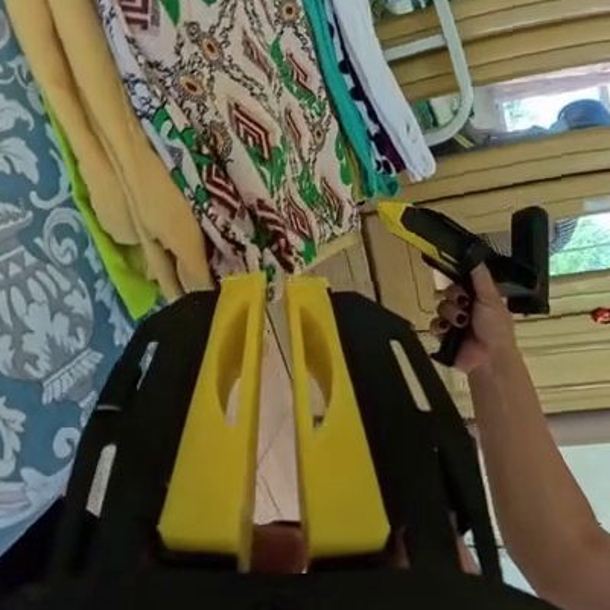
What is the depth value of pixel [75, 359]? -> About 19.1cm
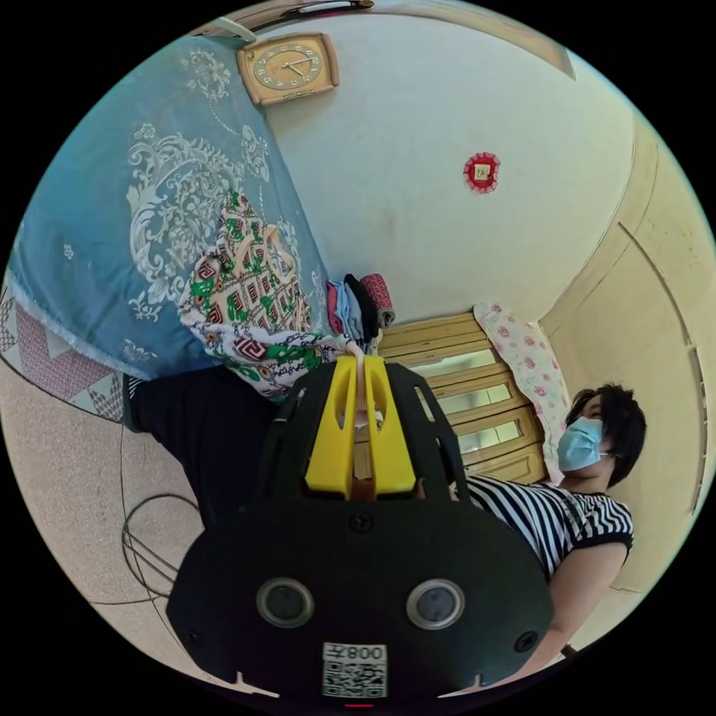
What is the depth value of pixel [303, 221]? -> About 88.2cm
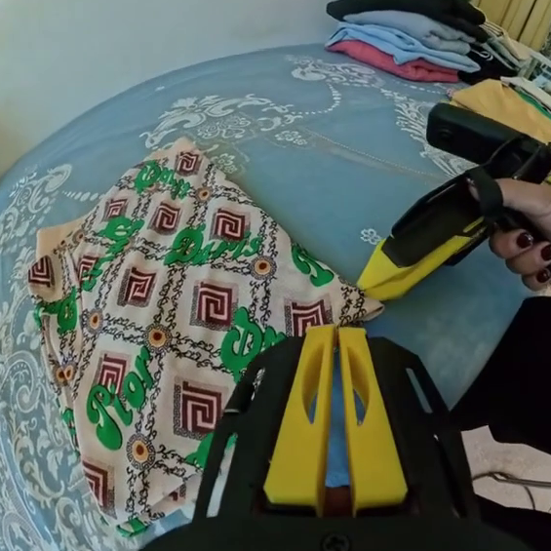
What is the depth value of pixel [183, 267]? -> About 25.5cm
